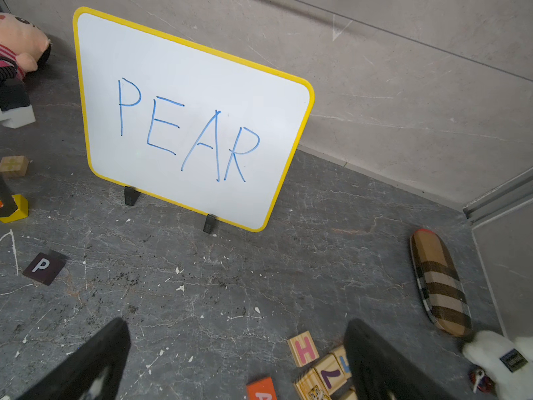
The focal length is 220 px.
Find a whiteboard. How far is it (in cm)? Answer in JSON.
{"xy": [196, 118], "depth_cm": 29.3}
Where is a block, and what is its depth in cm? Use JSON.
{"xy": [300, 343], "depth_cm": 29.2}
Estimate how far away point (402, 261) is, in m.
0.401
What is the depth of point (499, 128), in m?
0.399
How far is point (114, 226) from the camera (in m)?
0.345
